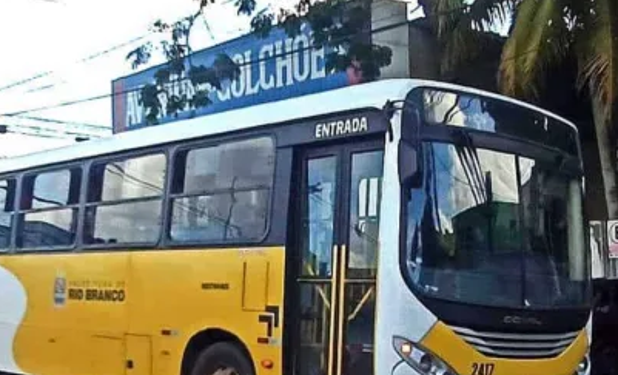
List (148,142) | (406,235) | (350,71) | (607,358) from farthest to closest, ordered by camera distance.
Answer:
(350,71)
(607,358)
(148,142)
(406,235)

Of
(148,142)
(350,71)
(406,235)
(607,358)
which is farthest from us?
(350,71)

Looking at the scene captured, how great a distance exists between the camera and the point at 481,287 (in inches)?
357

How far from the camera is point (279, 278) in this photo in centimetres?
974

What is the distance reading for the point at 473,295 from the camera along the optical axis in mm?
9022

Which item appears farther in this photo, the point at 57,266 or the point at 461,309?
the point at 57,266

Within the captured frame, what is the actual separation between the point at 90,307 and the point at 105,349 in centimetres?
55

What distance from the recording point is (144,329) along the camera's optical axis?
11.2 m

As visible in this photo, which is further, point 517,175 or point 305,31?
point 305,31

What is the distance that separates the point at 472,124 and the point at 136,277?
12.8 ft

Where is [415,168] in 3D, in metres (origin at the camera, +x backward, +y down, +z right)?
(-8.80, -0.14, 0.81)

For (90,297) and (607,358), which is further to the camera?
(607,358)

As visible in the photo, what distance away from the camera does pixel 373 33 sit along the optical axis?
19405mm

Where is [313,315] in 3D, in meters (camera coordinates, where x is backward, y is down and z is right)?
(-9.58, 1.07, 0.04)

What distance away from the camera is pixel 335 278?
942 centimetres

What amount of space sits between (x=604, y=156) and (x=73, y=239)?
956 centimetres

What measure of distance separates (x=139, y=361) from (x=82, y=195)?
221 centimetres

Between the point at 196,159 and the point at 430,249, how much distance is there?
9.74 feet

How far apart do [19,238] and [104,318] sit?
2.31 metres

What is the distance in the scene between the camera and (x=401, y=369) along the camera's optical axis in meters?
8.75

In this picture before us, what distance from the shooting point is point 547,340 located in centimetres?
944

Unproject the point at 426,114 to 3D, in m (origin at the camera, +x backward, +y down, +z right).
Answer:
(-9.18, -0.57, 0.93)

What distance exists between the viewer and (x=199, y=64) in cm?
2440
